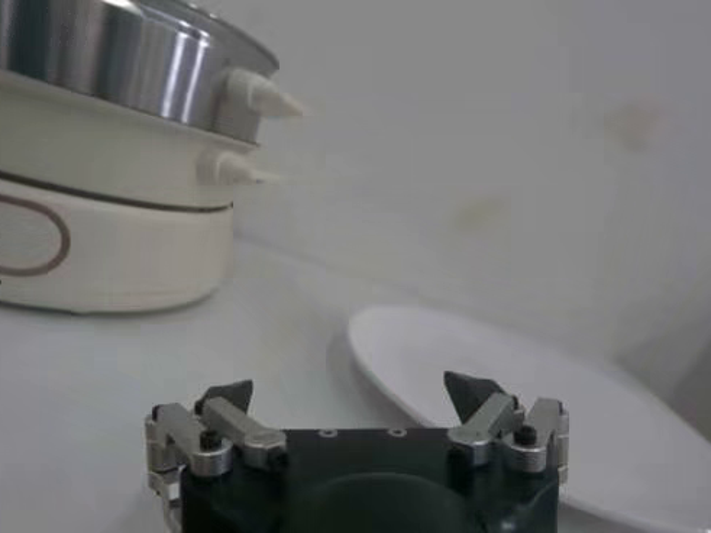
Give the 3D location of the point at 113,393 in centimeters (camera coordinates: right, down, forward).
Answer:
(-13.9, 7.3, 26.4)

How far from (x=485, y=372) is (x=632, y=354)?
1.276ft

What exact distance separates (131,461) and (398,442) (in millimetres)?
141

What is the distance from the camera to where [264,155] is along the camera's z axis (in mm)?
708

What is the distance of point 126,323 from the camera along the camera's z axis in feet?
1.145

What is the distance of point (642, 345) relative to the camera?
0.734m

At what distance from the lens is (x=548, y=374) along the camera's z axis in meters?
0.510

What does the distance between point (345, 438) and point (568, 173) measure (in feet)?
2.116

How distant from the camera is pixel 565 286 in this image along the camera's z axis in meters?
0.724

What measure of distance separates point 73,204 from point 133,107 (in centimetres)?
7.3

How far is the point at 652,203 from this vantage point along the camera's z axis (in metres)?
0.699

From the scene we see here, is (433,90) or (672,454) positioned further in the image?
(433,90)

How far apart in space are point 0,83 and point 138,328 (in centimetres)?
17.8

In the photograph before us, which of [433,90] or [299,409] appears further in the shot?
[433,90]

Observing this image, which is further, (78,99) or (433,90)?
(433,90)

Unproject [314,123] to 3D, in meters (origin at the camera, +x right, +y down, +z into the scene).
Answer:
(-0.060, -0.208, 0.699)

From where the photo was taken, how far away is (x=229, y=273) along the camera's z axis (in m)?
0.539

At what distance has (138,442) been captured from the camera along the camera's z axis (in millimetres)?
234

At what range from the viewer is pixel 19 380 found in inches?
9.80

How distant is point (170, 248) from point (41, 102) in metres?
0.124

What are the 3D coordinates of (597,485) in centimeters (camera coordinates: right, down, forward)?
(16.2, 14.8, 32.5)

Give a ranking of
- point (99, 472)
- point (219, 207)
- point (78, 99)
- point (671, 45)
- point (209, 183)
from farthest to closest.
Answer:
1. point (671, 45)
2. point (219, 207)
3. point (209, 183)
4. point (78, 99)
5. point (99, 472)

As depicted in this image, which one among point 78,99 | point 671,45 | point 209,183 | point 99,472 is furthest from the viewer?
point 671,45
